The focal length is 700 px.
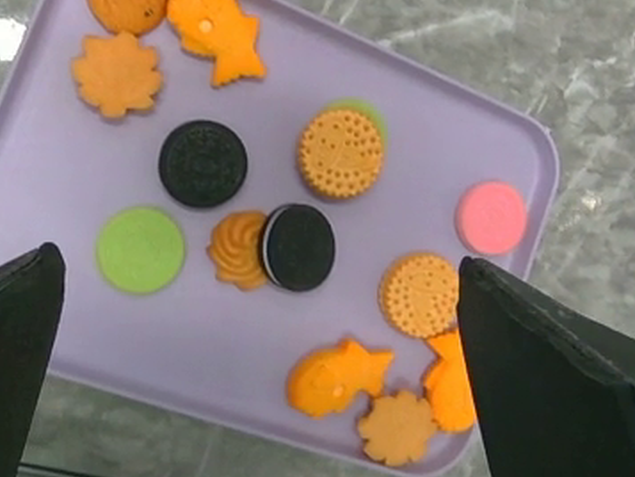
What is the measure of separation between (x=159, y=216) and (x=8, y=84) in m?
0.097

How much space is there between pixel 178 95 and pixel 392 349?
0.185m

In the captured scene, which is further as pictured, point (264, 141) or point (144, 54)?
point (264, 141)

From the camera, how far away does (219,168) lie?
0.355 metres

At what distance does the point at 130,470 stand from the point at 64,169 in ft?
0.528

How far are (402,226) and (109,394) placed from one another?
18.4cm

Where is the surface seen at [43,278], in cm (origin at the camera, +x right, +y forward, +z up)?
(-5.5, 13.8, -0.8)

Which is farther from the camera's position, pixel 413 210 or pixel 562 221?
pixel 562 221

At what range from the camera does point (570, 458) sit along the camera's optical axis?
95mm

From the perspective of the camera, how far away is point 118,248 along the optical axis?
34.8cm

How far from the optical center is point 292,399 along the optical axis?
1.241 feet

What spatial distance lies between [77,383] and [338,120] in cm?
19.3

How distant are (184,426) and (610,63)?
1.123 ft

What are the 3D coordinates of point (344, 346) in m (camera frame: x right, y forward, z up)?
(0.014, 0.388, -0.058)

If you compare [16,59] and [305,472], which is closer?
[16,59]

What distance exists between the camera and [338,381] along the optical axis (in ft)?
1.256

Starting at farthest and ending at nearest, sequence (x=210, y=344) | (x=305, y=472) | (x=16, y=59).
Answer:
1. (x=305, y=472)
2. (x=210, y=344)
3. (x=16, y=59)

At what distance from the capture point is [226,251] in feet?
1.192

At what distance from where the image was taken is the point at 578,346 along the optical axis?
0.320ft

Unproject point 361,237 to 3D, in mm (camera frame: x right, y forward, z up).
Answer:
(25, 396, 1)

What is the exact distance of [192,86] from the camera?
0.360 m

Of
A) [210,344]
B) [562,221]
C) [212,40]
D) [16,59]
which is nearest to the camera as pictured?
[16,59]

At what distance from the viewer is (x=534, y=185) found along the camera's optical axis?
0.429 meters
